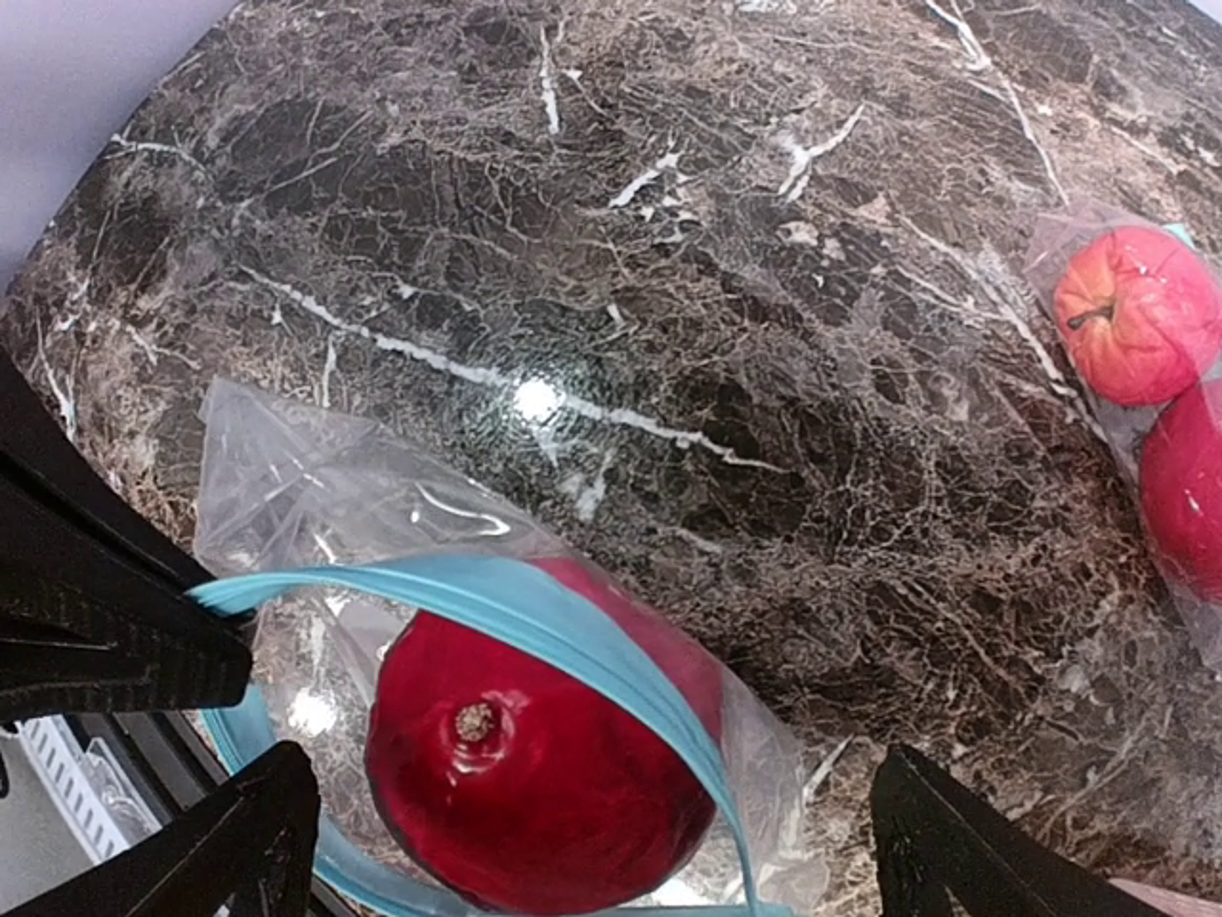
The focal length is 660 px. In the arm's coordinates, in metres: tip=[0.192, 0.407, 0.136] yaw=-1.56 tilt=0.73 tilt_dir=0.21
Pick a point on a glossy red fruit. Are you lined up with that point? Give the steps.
Glossy red fruit: pixel (516, 782)
Spot straight below the gripper: (595, 792)
Gap right in the picture ≈ -0.012 m
Gap up in the picture ≈ 0.002 m
Picture right, in the arm's axes = (cos(yaw), sin(yaw)) = (cos(-1.56), sin(-1.56)) = (0.011, -1.000)
Picture up, in the arm's axes = (-sin(yaw), cos(yaw)) = (1.000, 0.011)
Move = gap right × picture right + gap up × picture up = -0.012 × (0.011, -1.000) + 0.002 × (1.000, 0.011) = (0.002, 0.012) m
Goal = tip + move = (0.192, 0.407) + (0.002, 0.012) = (0.194, 0.419) m
Distance to move = √(0.002² + 0.012²) = 0.012 m
Lined up (within 0.02 m)? 0.012 < 0.02, so yes
